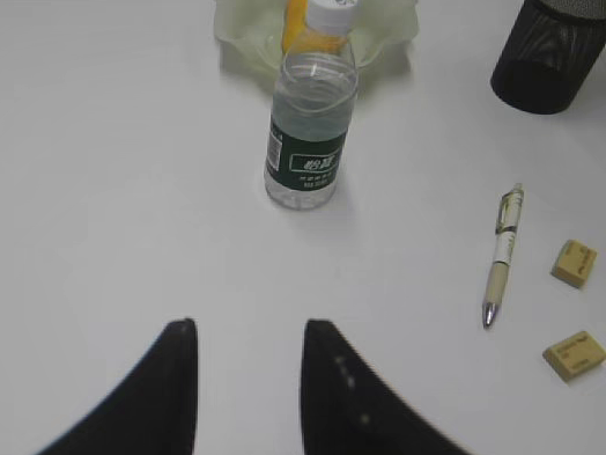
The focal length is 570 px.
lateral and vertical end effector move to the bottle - right: 4.8cm, up: 1.9cm
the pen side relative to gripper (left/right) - right
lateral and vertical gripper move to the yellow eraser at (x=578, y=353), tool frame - right: 21.2cm, down: 14.0cm
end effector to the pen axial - 31.5cm
